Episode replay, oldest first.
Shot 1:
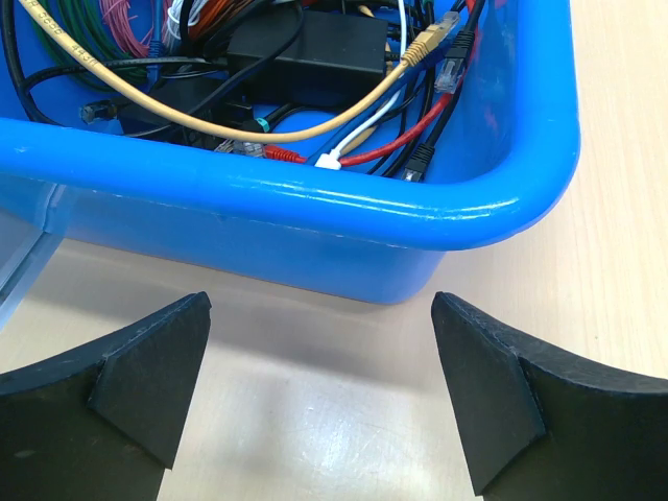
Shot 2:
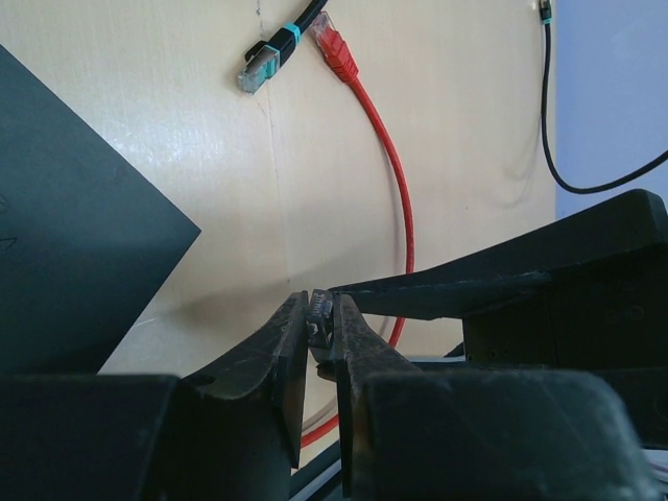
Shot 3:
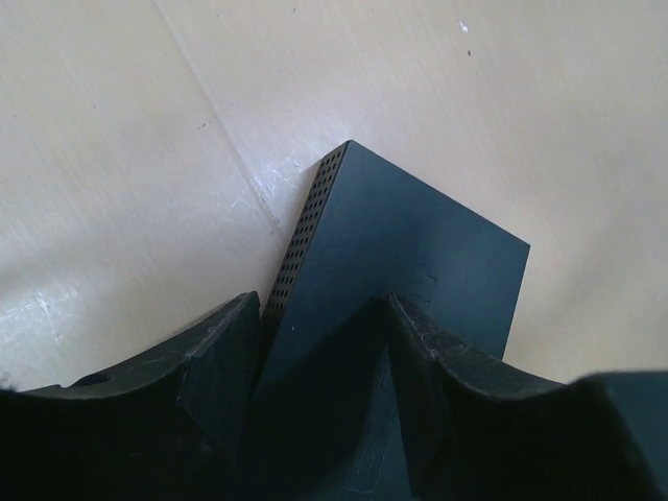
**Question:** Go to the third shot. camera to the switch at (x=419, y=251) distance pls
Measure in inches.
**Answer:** ~6.0 in

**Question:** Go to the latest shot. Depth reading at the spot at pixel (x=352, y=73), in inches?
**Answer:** ~6.9 in

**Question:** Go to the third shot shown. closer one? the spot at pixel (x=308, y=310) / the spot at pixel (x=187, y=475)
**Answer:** The spot at pixel (x=187, y=475)

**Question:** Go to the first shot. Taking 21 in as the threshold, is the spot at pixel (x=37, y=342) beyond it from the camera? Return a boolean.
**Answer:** False

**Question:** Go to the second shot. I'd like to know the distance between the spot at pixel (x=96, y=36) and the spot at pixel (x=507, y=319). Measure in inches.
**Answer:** ~7.8 in

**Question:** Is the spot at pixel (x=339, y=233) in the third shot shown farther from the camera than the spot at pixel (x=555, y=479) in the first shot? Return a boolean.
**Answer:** True

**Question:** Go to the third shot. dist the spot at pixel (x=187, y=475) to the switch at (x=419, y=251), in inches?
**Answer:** ~4.1 in

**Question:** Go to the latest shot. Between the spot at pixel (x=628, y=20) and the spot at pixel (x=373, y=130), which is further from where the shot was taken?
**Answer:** The spot at pixel (x=628, y=20)

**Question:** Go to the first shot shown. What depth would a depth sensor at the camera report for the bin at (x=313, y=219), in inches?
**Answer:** ~4.5 in

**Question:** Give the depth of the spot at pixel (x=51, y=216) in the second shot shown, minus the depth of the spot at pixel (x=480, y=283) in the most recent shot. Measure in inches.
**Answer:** -1.6 in

